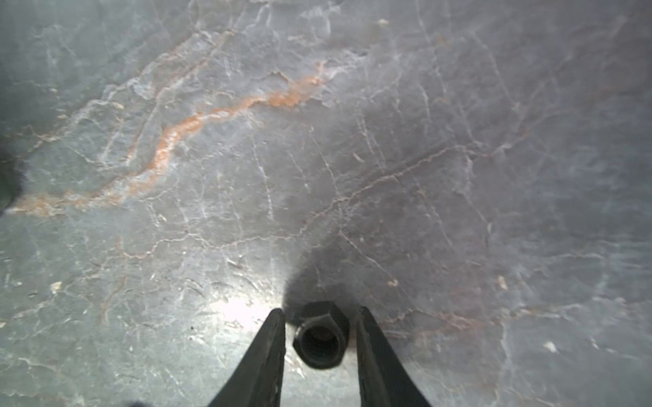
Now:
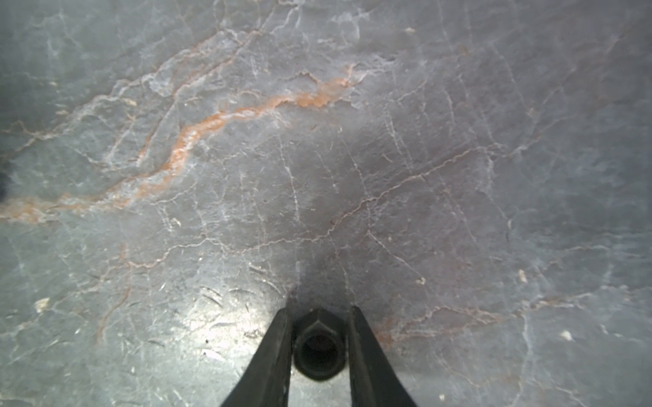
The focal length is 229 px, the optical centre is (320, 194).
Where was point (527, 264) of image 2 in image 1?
[508, 271]
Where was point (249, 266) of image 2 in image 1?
[227, 260]
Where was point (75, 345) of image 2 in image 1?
[84, 323]
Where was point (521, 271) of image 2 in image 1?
[500, 277]
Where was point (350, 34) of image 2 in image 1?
[321, 29]
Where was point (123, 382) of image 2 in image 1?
[123, 358]
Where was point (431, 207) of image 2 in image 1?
[404, 209]
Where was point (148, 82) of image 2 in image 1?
[132, 86]
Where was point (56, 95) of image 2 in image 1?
[57, 100]
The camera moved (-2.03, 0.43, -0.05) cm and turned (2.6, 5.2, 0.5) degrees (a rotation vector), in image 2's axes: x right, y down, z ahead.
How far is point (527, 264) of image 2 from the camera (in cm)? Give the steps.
Match in image 1: (508, 271)
Lens distortion: small
Corrected for the turn = (508, 271) rotated by (-2.6, -5.2, -0.5) degrees = (479, 276)
Shift in x = 479 - 527 = -48 px
Pixels from centre = 479 - 320 = 159 px
Depth = (focal length · move right - pixels from centre · move ahead) / shift = (229 · (-2.03) - 159 · (-0.05)) / (-48) = (-464.87 - (-7.95)) / (-48) = -456.92 / (-48) = 9.5 cm
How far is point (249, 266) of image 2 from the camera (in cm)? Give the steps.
Match in image 1: (227, 260)
Lens distortion: small
Corrected for the turn = (227, 260) rotated by (-2.6, -5.2, -0.5) degrees = (201, 275)
Shift in x = 201 - 249 = -48 px
Pixels from centre = 201 - 320 = -119 px
Depth = (focal length · move right - pixels from centre · move ahead) / shift = (229 · (-2.03) - (-119) · (-0.05)) / (-48) = (-464.87 - 5.95) / (-48) = -470.82 / (-48) = 9.8 cm
